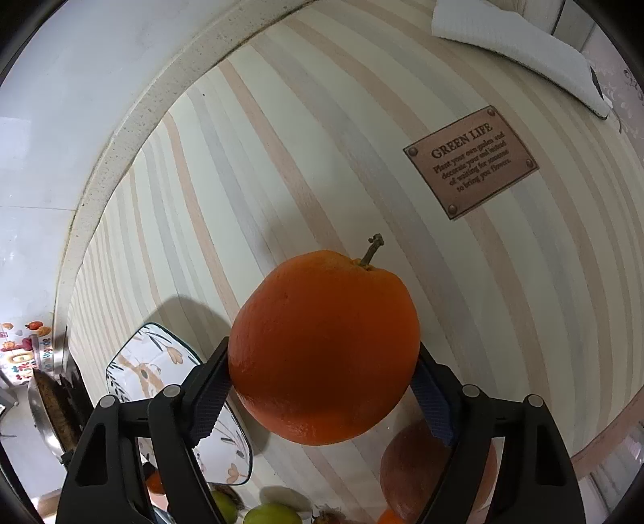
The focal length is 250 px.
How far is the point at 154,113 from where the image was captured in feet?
0.570

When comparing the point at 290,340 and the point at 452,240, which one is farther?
the point at 452,240

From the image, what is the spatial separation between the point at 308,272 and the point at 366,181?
0.064 metres

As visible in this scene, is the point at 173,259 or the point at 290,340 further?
the point at 173,259

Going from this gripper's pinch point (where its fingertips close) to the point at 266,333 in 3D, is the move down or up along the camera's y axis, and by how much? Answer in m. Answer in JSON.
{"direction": "up", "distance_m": 0.017}

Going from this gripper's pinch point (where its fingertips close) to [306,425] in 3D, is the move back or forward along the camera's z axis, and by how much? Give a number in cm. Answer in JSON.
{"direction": "back", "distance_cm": 5.6}

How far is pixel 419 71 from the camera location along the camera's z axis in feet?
0.336

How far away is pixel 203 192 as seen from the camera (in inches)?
6.22

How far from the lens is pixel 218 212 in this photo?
152mm

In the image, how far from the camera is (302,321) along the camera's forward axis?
0.074 metres

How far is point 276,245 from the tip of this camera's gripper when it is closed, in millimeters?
59

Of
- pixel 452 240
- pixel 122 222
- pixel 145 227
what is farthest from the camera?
pixel 122 222

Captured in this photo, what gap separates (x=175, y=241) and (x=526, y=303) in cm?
23.2

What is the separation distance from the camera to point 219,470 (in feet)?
0.522

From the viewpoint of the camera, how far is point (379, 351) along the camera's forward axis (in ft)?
0.238

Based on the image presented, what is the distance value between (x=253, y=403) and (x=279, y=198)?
106mm

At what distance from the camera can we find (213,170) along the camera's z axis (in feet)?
0.506

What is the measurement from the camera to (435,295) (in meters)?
0.109

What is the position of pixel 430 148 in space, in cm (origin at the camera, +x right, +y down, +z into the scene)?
(5.6, -6.3, 10.6)

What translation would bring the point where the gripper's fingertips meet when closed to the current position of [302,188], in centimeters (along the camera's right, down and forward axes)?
(-1.1, -8.3, 0.2)

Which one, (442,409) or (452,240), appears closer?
(442,409)

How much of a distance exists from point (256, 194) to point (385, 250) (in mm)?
82

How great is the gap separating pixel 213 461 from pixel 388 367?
20.4 centimetres

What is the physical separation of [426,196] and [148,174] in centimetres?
24.2

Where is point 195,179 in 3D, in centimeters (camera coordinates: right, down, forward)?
(-9.4, -7.1, 16.1)

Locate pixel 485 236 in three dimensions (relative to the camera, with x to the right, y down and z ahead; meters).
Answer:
(0.078, -0.018, 0.099)

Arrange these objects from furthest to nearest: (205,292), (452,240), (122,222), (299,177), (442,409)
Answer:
(122,222) → (205,292) → (299,177) → (452,240) → (442,409)
